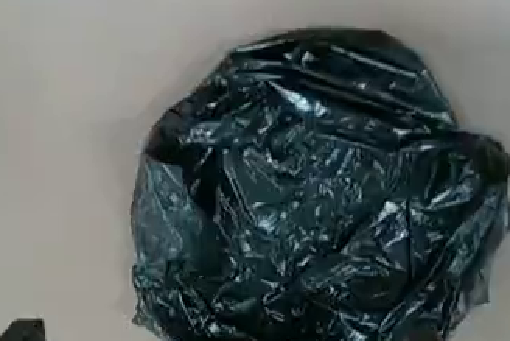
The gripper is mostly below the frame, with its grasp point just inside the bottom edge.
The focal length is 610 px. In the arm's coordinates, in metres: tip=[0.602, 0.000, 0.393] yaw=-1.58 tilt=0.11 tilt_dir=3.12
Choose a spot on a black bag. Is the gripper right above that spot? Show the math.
Black bag: at (321, 214)
Spot straight below the gripper: (256, 96)
Error right in the picture: about 0.058 m
Error up in the picture: about -0.115 m
Picture right, in the arm's axes = (cos(yaw), sin(yaw)) = (cos(-1.58), sin(-1.58)) = (-0.009, -1.000)
Picture up, in the arm's axes = (-sin(yaw), cos(yaw)) = (1.000, -0.009)
Move = error right * picture right + error up * picture up = 0.058 * (-0.009, -1.000) + (-0.115) * (1.000, -0.009) = (-0.116, -0.057) m
New position = tip + move = (0.602, 0.000) + (-0.116, -0.057) = (0.486, -0.057) m
Distance to move = sqrt((-0.116)^2 + (-0.057)^2) = 0.129 m
Lined up (within 0.02 m)? 0.129 >= 0.02, so no
